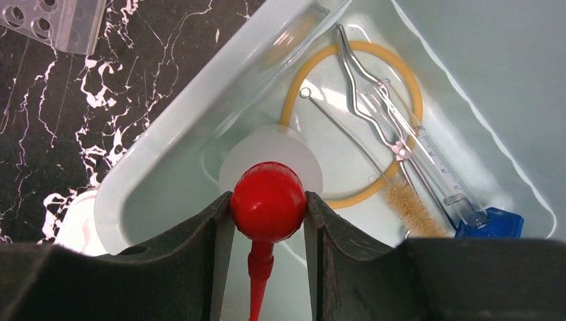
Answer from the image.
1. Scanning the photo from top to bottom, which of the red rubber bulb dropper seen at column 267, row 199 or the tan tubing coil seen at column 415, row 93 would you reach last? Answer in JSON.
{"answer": "the red rubber bulb dropper"}
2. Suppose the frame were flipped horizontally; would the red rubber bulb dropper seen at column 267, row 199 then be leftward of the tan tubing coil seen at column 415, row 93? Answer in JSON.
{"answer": "no"}
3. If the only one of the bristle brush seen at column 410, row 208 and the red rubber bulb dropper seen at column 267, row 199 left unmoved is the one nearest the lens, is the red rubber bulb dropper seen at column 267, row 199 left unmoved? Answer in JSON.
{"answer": "yes"}
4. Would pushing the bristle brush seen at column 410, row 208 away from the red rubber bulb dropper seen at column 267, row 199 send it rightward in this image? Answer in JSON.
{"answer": "yes"}
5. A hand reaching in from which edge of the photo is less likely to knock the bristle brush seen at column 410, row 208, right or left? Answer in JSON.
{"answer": "left"}
